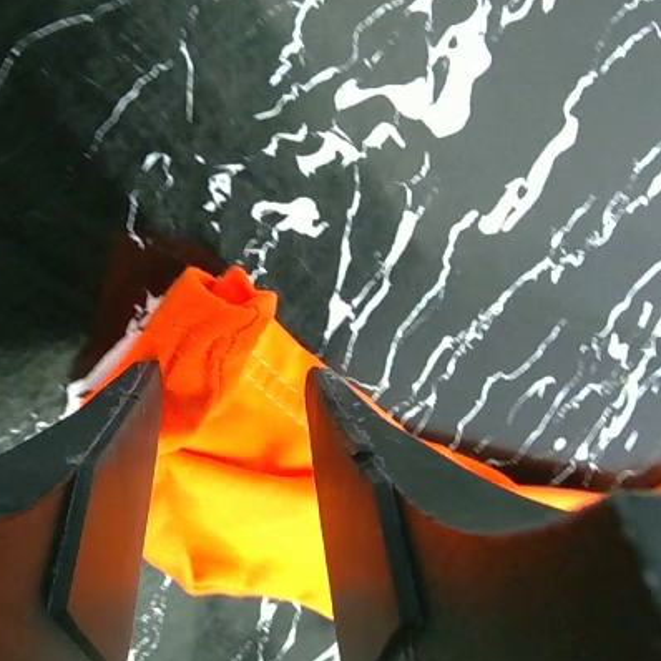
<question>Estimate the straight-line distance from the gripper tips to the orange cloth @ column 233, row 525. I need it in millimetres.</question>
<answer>Close to 51 millimetres.</answer>
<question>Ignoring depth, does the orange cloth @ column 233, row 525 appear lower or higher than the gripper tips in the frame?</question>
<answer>In the frame, the orange cloth @ column 233, row 525 appears lower than the gripper tips.</answer>
